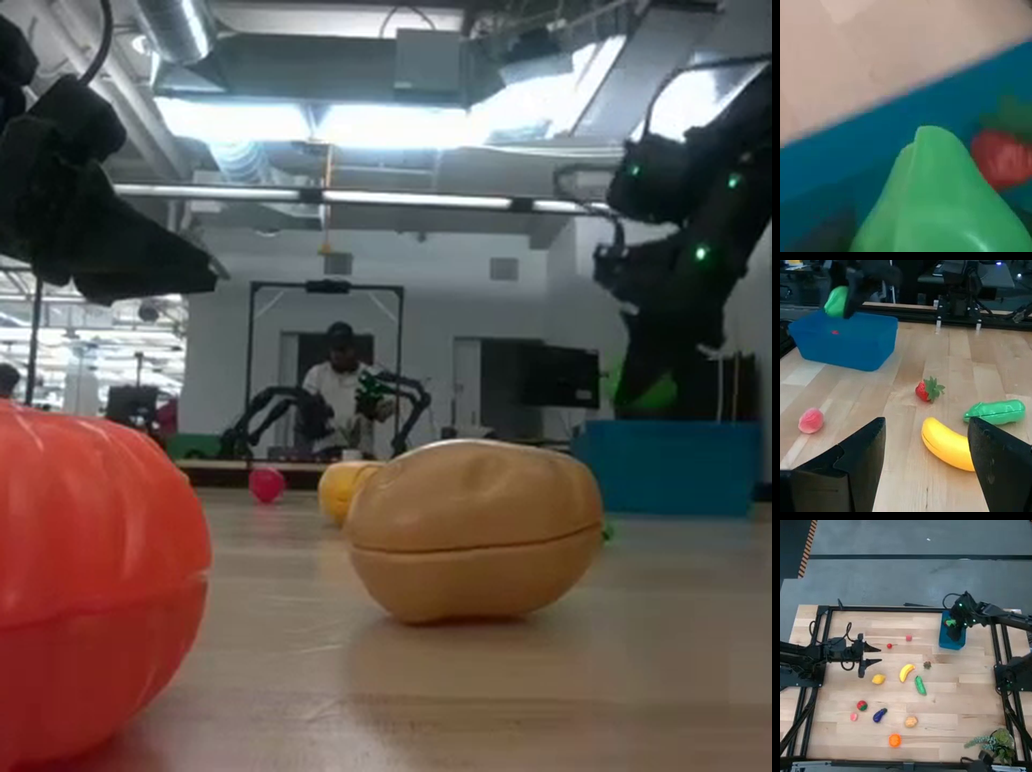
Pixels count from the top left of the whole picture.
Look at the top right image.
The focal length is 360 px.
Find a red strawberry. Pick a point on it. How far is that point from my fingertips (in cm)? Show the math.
Where the fingertips would meet: pixel (923, 229), depth ≈ 10.9 cm
Red strawberry: pixel (1003, 158), depth ≈ 16.5 cm
Forward = object depth − fingertip depth = 16.5 − 10.9 = 5.6 cm
Right of the fingertips ≈ 4.3 cm
Down from the fingertips ≈ -2.3 cm
Straight-line distance = √(forward² + right² + down²) = √(5.6² + 4.3² + (-2.3)²) = 7.4 cm
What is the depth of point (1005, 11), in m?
0.209
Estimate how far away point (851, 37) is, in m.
0.205
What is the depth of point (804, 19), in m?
0.206
